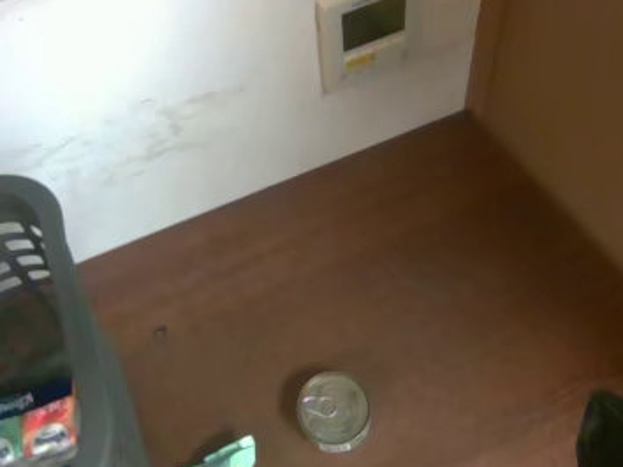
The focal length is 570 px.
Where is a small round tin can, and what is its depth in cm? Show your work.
Location: (333, 407)
Endpoints: (333, 372), (333, 452)
Span in the image = 452 − 372 = 80 px
Actual span ≈ 7.7 cm
Depth = focal length × actual span ÷ span in the image = 570 × 7.7 ÷ 80 = 54.9 cm
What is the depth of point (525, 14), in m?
0.676
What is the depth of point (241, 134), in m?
0.714
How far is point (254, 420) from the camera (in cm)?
61.2
